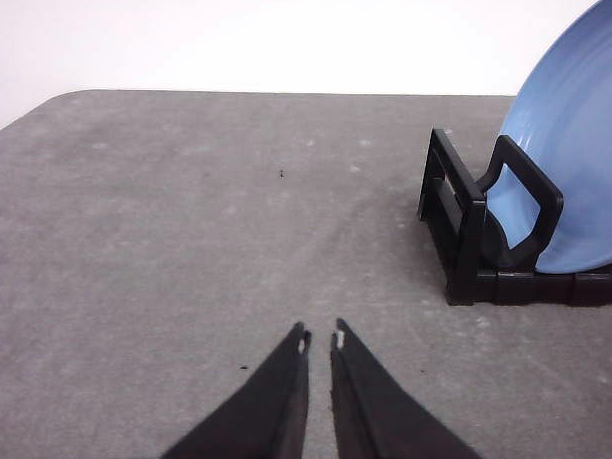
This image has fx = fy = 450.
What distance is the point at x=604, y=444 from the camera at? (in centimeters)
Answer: Its depth is about 21.8 cm.
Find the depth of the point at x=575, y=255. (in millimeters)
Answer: Roughly 282 mm from the viewpoint.
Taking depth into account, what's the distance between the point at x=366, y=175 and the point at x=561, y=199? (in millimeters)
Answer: I'd say 226 mm.
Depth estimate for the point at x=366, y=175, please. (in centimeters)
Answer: Estimated at 47.1 cm.
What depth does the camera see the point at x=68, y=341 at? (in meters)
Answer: The camera is 0.279 m from the point at x=68, y=341.
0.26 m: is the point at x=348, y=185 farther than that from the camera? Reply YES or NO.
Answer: YES.
